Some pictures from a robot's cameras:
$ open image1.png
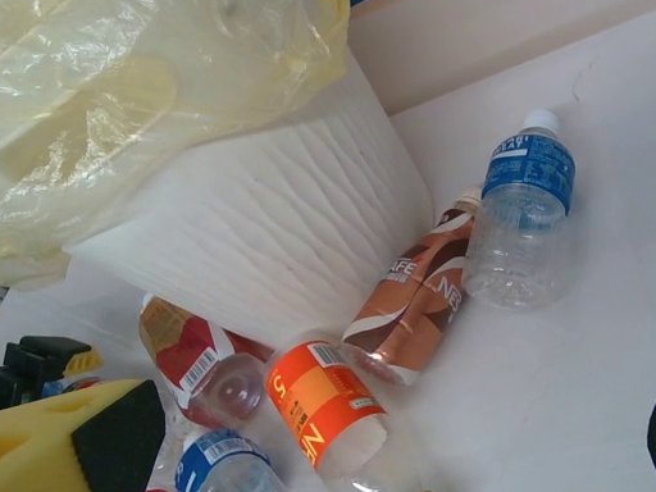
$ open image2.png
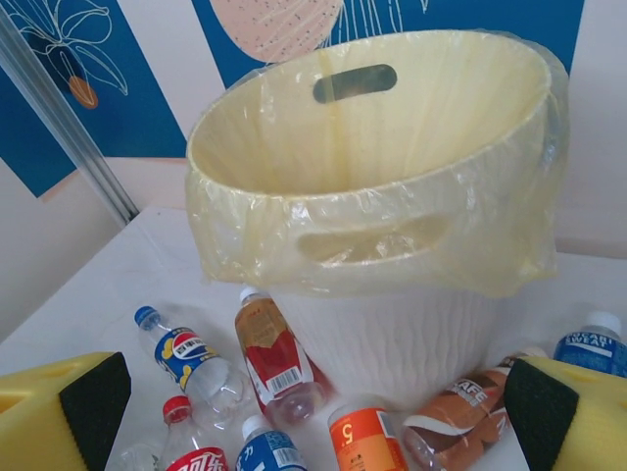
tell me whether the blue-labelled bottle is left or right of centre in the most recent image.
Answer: left
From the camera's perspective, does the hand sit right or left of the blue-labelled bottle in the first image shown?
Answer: left
